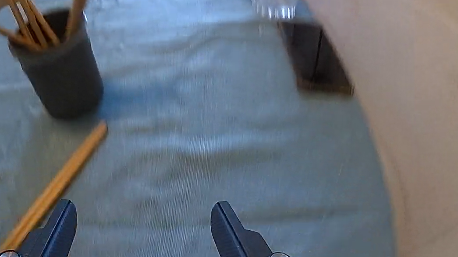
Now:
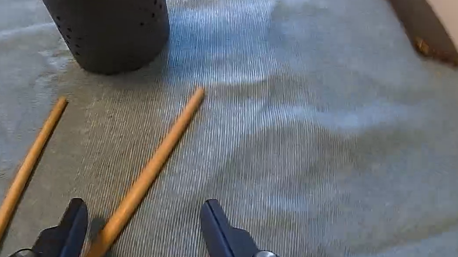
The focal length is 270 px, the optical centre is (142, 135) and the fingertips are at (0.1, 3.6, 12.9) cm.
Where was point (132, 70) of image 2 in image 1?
[77, 117]
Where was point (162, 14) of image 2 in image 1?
[95, 84]
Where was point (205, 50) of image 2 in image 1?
[122, 105]
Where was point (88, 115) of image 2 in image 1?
[50, 143]
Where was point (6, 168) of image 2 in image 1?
[2, 174]
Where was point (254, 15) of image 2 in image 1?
[161, 79]
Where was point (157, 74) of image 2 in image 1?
[91, 120]
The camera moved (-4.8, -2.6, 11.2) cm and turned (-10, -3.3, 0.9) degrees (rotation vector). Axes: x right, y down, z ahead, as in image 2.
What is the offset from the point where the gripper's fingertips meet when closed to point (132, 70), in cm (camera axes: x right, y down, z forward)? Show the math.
Same point in image 1: (77, 117)
Lens distortion: small
Without the rotation = (77, 117) rotated by (10, 3.3, -0.9) degrees = (91, 70)
Shift in x = 91 - 132 = -41 px
Pixels from centre = 91 - 142 = -51 px
Depth = (focal length · move right - pixels from centre · move ahead) / shift = (270 · (-4.8) - (-51) · 11.2) / (-41) = (-1296 - (-571.2)) / (-41) = -724.8 / (-41) = 17.7 cm
Right of the camera = (x - centre x) · depth / focal length = (132 - 142) · 17.7 / 270 = -0.7 cm
Down from the camera = (y - centre y) · depth / focal length = (70 - 135) · 17.7 / 270 = -4.3 cm
Offset = (right, down, depth) - fingertips = (-0.7, -4.3, 17.7) - (0.1, 3.6, 12.9) = (-0.8, -7.9, 4.8) cm
Between the fingers? no
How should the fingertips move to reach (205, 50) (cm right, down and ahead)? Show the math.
Same point in image 1: (122, 105)
Lens distortion: small
Without the rotation = (122, 105) rotated by (10, 3.3, -0.9) degrees = (136, 56)
Shift in x = 136 - 205 = -69 px
Pixels from centre = 136 - 142 = -6 px
Depth = (focal length · move right - pixels from centre · move ahead) / shift = (270 · (-4.8) - (-6) · 11.2) / (-69) = (-1296 - (-67.2)) / (-69) = -1228.8 / (-69) = 17.8 cm
Right of the camera ≈ 4.4 cm
Down from the camera ≈ -5.9 cm
Offset = (right, down, depth) - fingertips = (4.4, -5.9, 17.8) - (0.1, 3.6, 12.9) = (4.3, -9.5, 4.9) cm
Between the fingers? no
